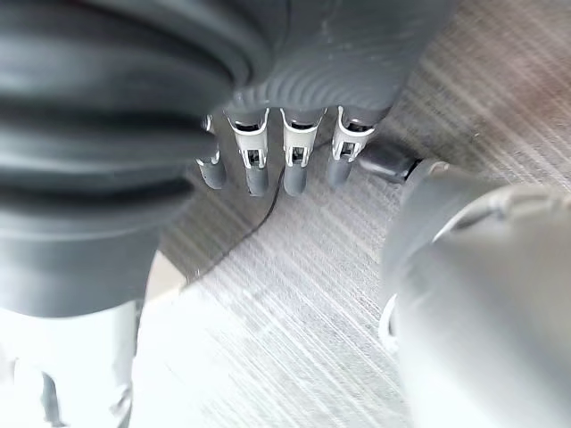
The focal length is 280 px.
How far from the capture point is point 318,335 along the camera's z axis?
710 millimetres

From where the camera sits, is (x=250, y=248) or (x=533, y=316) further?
(x=250, y=248)

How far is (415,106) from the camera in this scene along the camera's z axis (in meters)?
0.534

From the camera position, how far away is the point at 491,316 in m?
0.138

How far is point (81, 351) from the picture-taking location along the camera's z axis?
61 mm

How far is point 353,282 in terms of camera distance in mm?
650

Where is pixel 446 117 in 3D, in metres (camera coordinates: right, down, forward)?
(0.323, -0.206, 0.523)

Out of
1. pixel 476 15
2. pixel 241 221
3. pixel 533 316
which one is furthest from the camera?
pixel 241 221

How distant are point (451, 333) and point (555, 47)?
602 millimetres

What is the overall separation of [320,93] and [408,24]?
32 millimetres

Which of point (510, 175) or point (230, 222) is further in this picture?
point (230, 222)

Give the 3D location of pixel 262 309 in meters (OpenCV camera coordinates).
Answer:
(-0.024, 0.216, 0.743)

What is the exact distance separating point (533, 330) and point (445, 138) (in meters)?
0.509

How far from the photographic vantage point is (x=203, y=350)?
2.761ft

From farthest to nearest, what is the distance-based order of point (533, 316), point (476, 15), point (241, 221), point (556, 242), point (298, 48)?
point (241, 221) → point (476, 15) → point (556, 242) → point (533, 316) → point (298, 48)

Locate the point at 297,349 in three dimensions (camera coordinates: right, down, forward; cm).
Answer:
(6.7, 31.6, 73.7)

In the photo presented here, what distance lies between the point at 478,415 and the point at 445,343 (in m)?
0.036

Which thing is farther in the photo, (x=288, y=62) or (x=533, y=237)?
(x=533, y=237)

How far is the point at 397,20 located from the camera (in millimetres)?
77

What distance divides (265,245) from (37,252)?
0.647 meters

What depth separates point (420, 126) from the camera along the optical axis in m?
0.539

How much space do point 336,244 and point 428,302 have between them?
0.471 meters

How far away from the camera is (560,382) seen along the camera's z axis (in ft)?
0.343
